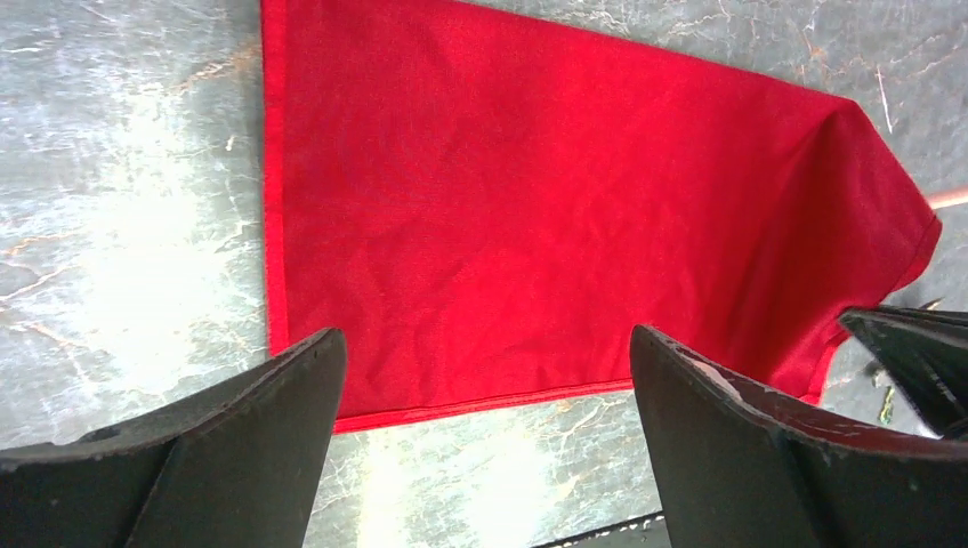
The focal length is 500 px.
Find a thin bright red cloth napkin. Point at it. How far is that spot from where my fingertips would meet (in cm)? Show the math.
Where the fingertips would meet: at (485, 337), depth ≈ 14.9 cm
Thin bright red cloth napkin: at (549, 185), depth ≈ 28.5 cm
Forward = object depth - fingertip depth = 28.5 - 14.9 = 13.6 cm
Right of the fingertips ≈ 3.5 cm
Down from the fingertips ≈ -7.1 cm
Distance = √(forward² + right² + down²) = √(13.6² + 3.5² + (-7.1)²) = 15.7 cm
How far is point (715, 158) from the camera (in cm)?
33.3
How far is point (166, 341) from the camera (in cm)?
22.8
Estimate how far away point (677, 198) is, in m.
0.331
